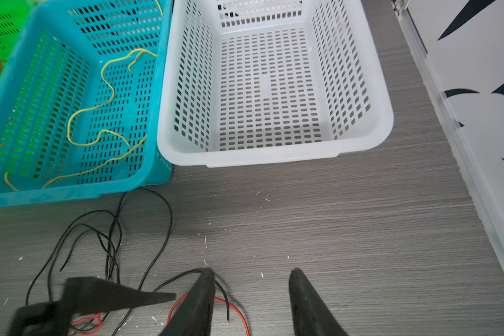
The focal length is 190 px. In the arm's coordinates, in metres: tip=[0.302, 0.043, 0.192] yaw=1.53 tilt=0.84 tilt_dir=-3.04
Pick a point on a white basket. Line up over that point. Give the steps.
White basket: at (272, 158)
Spot straight below the gripper: (276, 258)
Offset right in the image ≈ 0.005 m (measured parallel to the ground, though from here the point appears left of the landing spot)
Offset up in the image ≈ 0.093 m
Image right, in the arm's axes = (cos(yaw), sin(yaw)) = (cos(1.53), sin(1.53)) = (0.041, 0.999)
Image up, in the arm's axes = (-sin(yaw), cos(yaw)) = (-0.999, 0.041)
Move = offset right × image right + offset up × image up = 0.005 × (0.041, 0.999) + 0.093 × (-0.999, 0.041) = (-0.093, 0.009) m
Target = tip + move = (0.302, 0.043) + (-0.093, 0.009) = (0.209, 0.052) m
Length of the move = √((-0.093)² + 0.009²) = 0.093 m
Lined up before moving (within 0.02 m)? 0.093 ≥ 0.02, so no
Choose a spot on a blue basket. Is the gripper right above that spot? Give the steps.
Blue basket: at (83, 195)
Spot straight below the gripper: (276, 258)
Offset right in the image ≈ -0.207 m
Offset up in the image ≈ 0.062 m
Image right, in the arm's axes = (cos(yaw), sin(yaw)) = (cos(1.53), sin(1.53)) = (0.041, 0.999)
Image up, in the arm's axes = (-sin(yaw), cos(yaw)) = (-0.999, 0.041)
Move = offset right × image right + offset up × image up = -0.207 × (0.041, 0.999) + 0.062 × (-0.999, 0.041) = (-0.070, -0.204) m
Target = tip + move = (0.302, 0.043) + (-0.070, -0.204) = (0.232, -0.161) m
Length of the move = √((-0.070)² + (-0.204)²) = 0.216 m
Lined up (within 0.02 m)? 0.216 ≥ 0.02, so no
